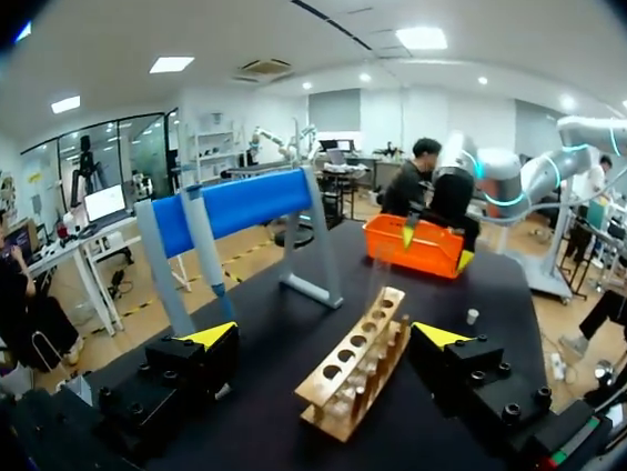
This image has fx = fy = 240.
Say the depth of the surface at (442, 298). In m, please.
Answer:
0.463 m.
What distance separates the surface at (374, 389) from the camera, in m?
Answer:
It's about 0.265 m away.
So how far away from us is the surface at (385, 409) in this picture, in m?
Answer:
Close to 0.246 m.
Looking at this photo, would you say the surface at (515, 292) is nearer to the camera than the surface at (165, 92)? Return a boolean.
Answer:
true
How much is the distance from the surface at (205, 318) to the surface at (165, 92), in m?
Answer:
Best guess: 5.378 m.
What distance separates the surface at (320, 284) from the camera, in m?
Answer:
I'd estimate 0.543 m.
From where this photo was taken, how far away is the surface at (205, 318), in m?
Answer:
It's about 0.430 m away.
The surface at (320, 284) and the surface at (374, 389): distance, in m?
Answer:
I get 0.301 m.
